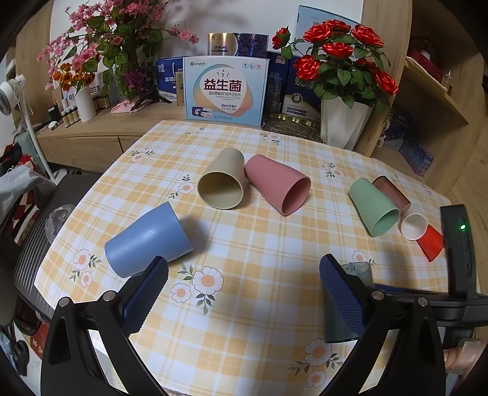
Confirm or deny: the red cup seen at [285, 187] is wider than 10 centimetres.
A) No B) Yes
A
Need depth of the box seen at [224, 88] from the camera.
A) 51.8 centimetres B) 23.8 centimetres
A
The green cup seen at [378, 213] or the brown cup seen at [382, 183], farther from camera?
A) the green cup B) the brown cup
B
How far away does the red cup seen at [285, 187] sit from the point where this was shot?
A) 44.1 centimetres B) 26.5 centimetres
B
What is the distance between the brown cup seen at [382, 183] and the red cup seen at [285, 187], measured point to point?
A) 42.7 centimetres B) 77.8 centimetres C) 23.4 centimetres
C
